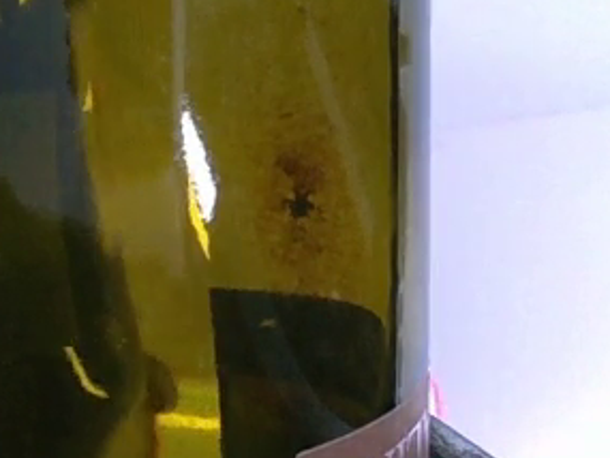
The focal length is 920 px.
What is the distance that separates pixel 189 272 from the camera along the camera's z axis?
8.4 cm

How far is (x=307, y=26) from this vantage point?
8.6 centimetres

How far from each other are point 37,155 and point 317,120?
0.026m

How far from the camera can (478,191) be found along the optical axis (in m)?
0.969

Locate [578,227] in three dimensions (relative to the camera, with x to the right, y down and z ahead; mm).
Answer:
(263, 0, 928)

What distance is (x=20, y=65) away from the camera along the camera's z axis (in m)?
0.079

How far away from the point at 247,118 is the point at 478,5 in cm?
79.4

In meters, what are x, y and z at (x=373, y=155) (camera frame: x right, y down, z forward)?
(0.006, -0.007, 0.093)

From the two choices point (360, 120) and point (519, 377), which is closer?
point (360, 120)

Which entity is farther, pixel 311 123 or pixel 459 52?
pixel 459 52

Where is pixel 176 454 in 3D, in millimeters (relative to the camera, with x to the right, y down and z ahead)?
(-12, 21, 86)

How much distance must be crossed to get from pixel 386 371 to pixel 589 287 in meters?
0.855

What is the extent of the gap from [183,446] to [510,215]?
2.929 feet

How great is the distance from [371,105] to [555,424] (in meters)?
0.845

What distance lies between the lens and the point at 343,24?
88 millimetres

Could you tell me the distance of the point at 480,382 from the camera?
0.913 metres

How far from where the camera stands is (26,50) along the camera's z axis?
79 millimetres

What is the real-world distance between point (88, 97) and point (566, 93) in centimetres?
90.4

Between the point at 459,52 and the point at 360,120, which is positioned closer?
the point at 360,120

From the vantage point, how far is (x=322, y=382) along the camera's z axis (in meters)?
0.091

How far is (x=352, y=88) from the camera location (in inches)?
3.55
